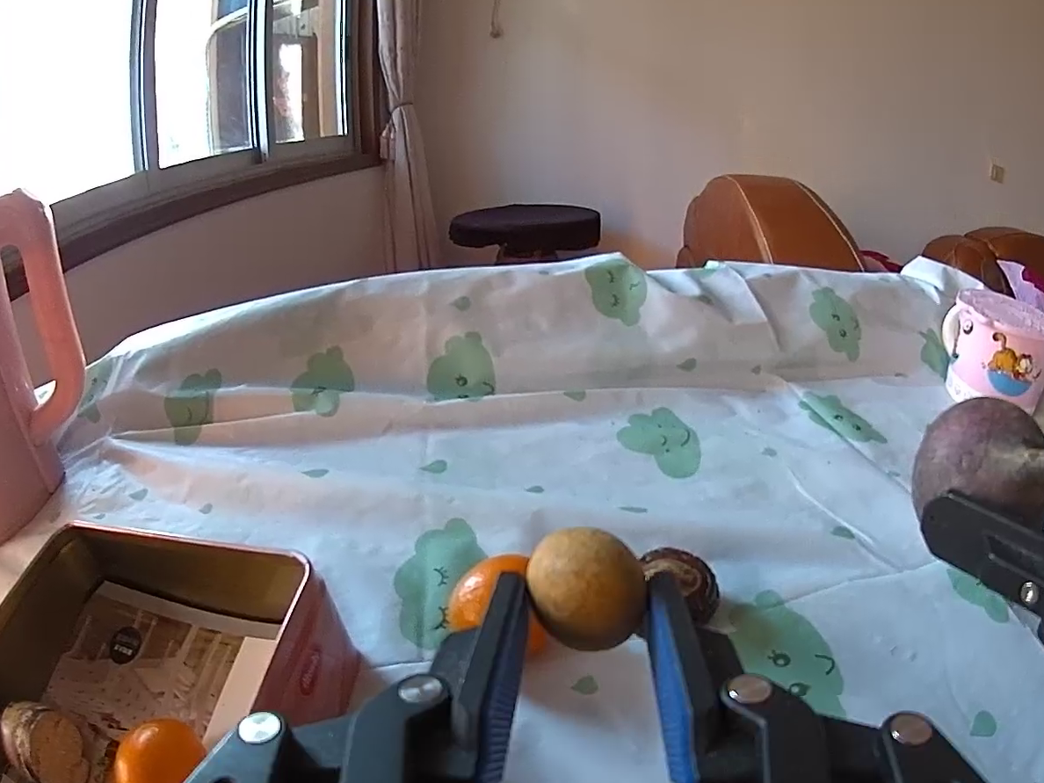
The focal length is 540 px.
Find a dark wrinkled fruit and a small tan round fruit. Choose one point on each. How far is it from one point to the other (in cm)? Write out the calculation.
Dark wrinkled fruit: pixel (984, 448), depth ≈ 10.9 cm
Small tan round fruit: pixel (583, 575), depth ≈ 10.6 cm
Gap in the image plane ≈ 10.5 cm
Depth gap = 10.9 - 10.6 = 0.3 cm
Straight-line distance = √(gap in the image plane² + depth gap²) = √(10.5² + 0.3²) = 10.5 cm
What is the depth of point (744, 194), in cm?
125.6
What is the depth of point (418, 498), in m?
0.236
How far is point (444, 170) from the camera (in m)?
2.157
